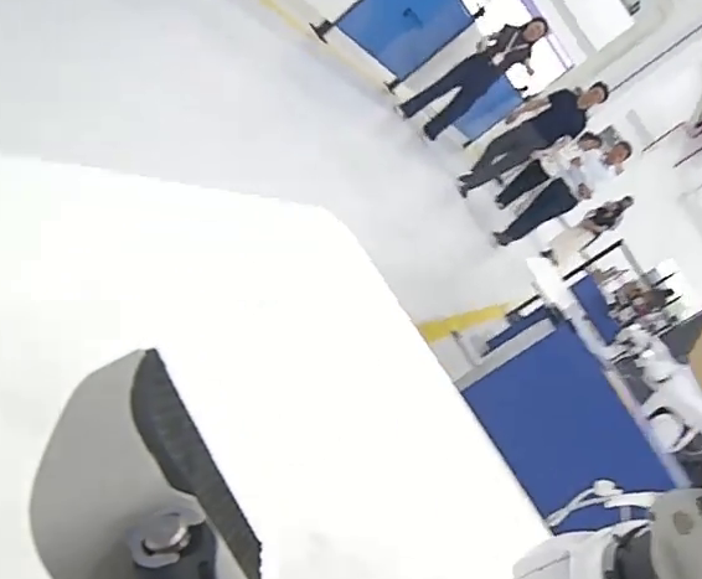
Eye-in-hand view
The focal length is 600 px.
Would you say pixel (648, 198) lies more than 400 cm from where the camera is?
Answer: yes
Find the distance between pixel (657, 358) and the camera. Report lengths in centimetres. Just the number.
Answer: 214
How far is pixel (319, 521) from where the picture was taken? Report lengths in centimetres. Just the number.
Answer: 42
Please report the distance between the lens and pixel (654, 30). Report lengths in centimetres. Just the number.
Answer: 488
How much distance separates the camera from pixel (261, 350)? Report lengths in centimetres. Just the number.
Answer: 50
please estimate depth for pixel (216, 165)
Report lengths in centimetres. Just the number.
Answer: 227
